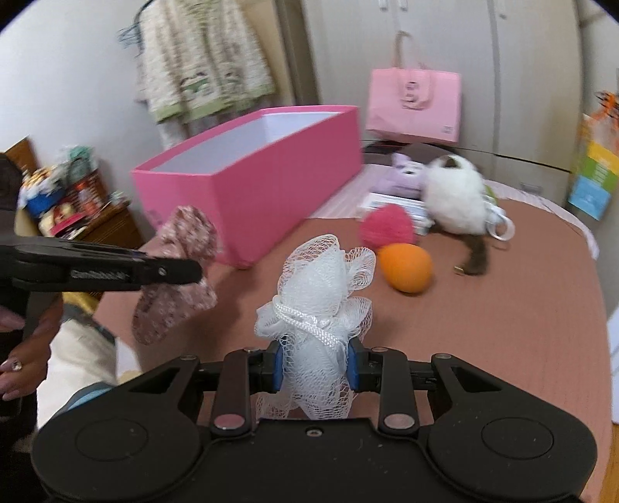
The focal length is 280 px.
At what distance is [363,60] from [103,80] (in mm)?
1290

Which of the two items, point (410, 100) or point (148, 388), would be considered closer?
point (148, 388)

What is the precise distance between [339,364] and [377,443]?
69 millimetres

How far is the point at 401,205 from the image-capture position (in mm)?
306

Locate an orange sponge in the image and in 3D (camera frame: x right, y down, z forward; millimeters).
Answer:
[406,267], at (74, -5, 220)

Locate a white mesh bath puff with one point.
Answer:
[317, 294]

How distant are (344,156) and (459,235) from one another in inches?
7.72

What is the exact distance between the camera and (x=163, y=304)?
0.617ft

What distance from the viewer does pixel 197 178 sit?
225 millimetres

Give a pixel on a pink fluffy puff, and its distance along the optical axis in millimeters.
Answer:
(387, 230), 259 millimeters

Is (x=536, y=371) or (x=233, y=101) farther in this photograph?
(x=233, y=101)

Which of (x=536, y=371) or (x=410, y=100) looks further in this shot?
(x=410, y=100)

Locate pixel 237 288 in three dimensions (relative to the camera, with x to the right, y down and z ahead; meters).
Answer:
(-0.073, 0.014, 0.272)

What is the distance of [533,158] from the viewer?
767mm

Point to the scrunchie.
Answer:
(186, 236)

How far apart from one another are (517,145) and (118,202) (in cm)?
163.6

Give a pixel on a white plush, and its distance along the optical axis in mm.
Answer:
(455, 201), 248 mm

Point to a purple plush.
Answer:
(406, 176)

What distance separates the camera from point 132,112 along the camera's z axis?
3.796 ft

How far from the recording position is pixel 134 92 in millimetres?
1113

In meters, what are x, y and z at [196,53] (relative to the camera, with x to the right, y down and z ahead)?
(-0.449, -0.848, 0.797)

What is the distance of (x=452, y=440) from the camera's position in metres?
0.047

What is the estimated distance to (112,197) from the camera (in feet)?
3.545
